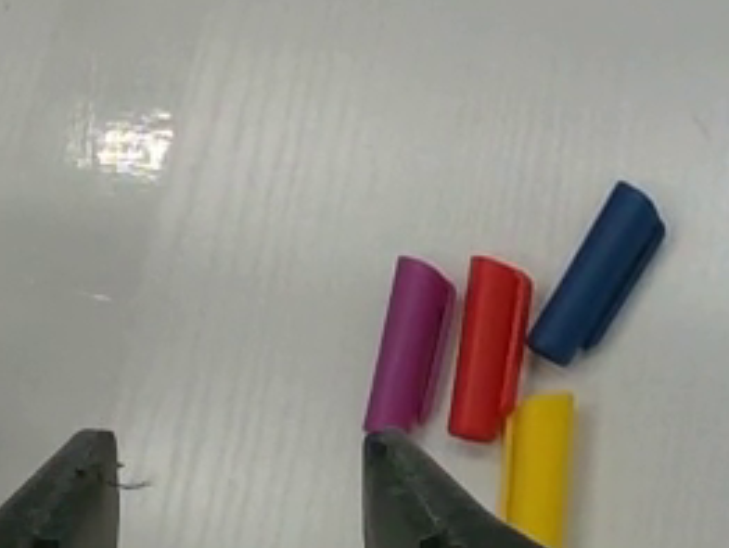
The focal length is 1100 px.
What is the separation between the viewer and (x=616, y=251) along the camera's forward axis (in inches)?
9.66

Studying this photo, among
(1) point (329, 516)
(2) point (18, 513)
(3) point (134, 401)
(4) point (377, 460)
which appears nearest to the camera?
(2) point (18, 513)

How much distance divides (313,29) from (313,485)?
0.119 m

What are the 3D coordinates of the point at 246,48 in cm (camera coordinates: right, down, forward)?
(-3.2, -6.0, 29.5)

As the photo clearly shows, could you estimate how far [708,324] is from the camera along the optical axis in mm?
244

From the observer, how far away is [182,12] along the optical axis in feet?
0.995

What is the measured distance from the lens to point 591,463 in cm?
24.1

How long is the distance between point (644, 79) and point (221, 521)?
0.471 feet

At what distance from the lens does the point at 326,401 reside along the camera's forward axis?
0.260 m

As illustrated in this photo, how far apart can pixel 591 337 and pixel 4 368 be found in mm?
152

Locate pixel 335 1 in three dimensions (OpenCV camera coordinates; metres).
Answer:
(-0.008, -0.071, 0.292)

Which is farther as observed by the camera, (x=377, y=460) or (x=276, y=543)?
(x=276, y=543)

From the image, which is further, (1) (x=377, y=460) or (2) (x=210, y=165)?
(2) (x=210, y=165)

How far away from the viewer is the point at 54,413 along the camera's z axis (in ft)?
0.913

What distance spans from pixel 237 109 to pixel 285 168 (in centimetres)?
2.3

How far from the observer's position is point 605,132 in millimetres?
262

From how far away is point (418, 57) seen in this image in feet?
0.920

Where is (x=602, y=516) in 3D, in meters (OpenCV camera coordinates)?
(0.050, 0.052, 0.238)

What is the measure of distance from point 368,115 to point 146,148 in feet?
0.203

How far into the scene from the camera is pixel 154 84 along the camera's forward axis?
29.9 centimetres

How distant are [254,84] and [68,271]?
70 mm

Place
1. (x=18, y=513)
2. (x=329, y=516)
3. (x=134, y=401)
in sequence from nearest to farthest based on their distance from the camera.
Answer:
(x=18, y=513)
(x=329, y=516)
(x=134, y=401)

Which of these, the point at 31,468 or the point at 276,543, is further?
the point at 31,468
